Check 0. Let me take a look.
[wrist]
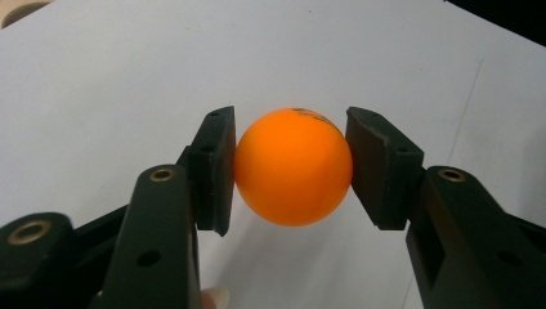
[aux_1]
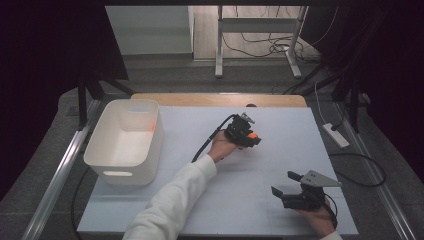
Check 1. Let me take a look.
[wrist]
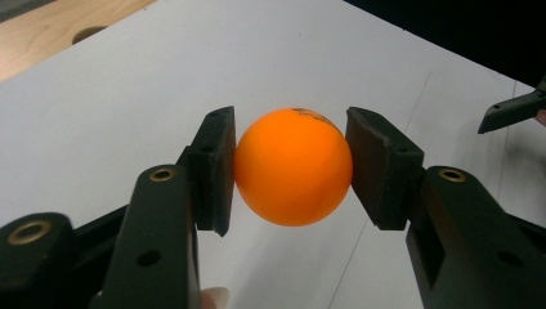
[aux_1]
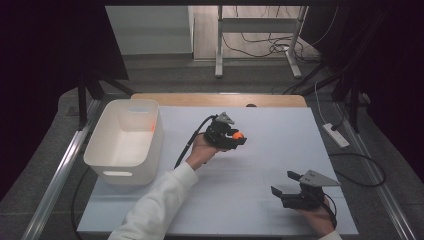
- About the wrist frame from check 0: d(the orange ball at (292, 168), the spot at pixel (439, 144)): 16.2 centimetres.
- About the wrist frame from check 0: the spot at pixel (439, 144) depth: 19.7 centimetres.
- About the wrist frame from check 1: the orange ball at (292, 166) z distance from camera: 8.3 centimetres.
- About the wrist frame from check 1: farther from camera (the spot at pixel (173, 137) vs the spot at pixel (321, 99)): The spot at pixel (321, 99).
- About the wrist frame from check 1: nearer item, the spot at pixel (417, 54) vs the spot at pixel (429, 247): The spot at pixel (429, 247).
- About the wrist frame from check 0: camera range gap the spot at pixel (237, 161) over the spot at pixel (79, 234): 2.6 centimetres.
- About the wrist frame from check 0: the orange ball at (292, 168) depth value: 8.2 centimetres.
